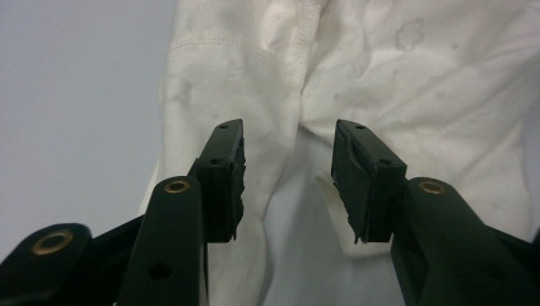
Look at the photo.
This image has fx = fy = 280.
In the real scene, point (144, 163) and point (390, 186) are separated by 133 mm, point to point.
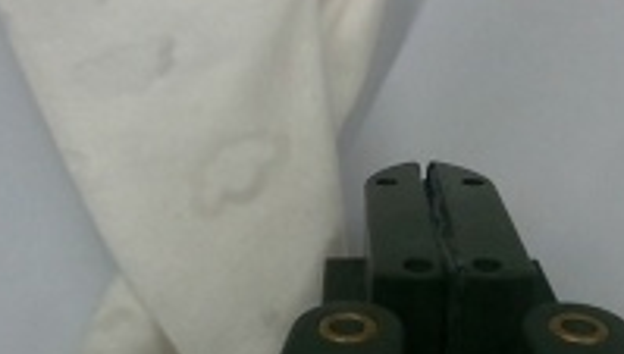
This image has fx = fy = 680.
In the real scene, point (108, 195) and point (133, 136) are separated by 12 mm, point to point.
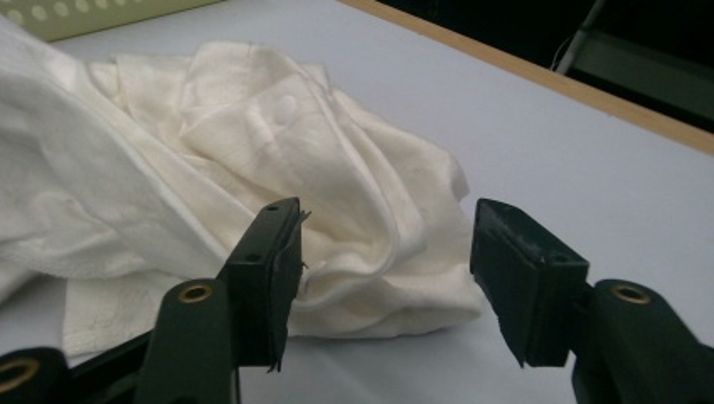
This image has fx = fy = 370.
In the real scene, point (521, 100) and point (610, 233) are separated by 147 mm, point to point.
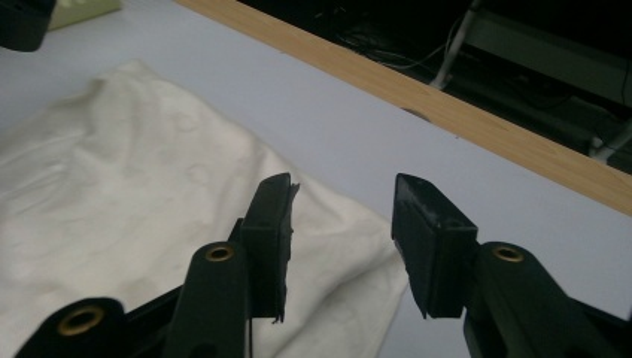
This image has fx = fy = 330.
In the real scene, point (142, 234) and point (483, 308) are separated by 176 mm, point to point.
